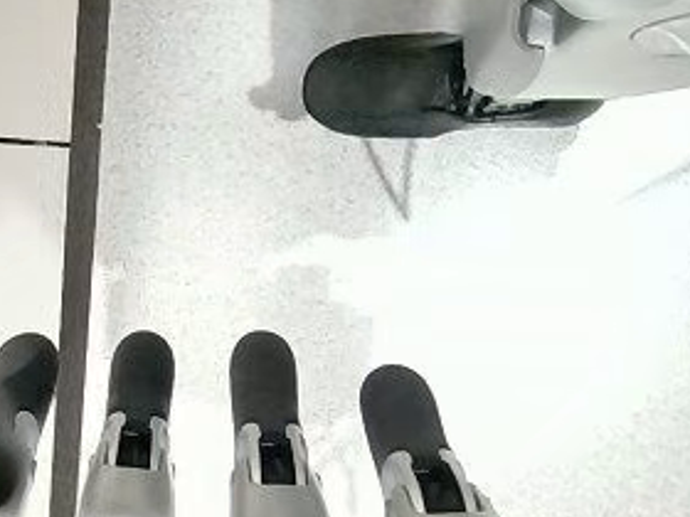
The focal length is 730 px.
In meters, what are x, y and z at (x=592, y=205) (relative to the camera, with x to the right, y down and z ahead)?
(0.146, -0.030, 0.521)

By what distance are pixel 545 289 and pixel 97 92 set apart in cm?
33.1

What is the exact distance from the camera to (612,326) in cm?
52.5

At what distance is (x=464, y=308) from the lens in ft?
1.75

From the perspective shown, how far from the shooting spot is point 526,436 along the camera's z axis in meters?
0.54

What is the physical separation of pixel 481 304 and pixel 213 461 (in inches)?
8.91

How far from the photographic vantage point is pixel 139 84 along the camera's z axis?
0.53 m

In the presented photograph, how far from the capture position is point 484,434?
539 millimetres

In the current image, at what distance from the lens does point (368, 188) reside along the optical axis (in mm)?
530

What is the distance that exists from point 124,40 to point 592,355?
0.38m

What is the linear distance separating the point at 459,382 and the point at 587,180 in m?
0.15

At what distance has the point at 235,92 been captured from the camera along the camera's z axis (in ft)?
1.73

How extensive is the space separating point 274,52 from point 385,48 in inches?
3.07

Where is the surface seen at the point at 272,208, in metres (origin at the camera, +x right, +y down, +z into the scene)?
(-0.051, -0.037, 0.535)

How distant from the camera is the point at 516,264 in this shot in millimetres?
528

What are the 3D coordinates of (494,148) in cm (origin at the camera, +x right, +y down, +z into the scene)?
(8.9, -6.7, 52.3)

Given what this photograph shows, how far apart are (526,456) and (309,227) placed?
21.4cm

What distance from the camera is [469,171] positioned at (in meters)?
0.53
